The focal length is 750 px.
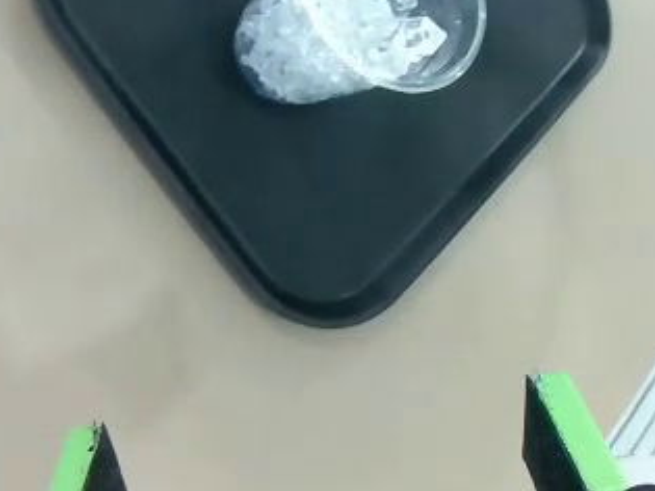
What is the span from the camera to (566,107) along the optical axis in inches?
18.58

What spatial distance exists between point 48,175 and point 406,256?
19.8cm

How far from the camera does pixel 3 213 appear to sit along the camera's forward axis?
1.050 feet

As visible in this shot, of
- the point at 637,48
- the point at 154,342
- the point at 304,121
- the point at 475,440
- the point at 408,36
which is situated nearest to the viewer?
the point at 408,36

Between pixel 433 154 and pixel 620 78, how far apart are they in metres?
0.194

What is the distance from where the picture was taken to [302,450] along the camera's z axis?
0.391m

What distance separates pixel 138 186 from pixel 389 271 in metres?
0.147

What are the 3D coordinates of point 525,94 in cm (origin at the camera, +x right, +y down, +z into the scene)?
(12.9, -9.7, 47.1)

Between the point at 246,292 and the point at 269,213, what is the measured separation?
0.042 m

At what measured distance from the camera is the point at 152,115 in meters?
0.351

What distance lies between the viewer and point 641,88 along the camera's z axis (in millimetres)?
533

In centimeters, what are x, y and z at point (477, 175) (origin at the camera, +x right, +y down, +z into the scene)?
(9.1, -4.2, 44.5)

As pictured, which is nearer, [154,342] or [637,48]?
[154,342]

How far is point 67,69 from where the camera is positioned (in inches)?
13.13

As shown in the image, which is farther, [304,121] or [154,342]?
[304,121]

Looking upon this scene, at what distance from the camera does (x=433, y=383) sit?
1.416 ft

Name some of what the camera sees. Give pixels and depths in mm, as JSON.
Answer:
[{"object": "ice", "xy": [367, 11], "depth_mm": 311}]

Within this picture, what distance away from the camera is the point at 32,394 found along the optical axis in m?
0.325
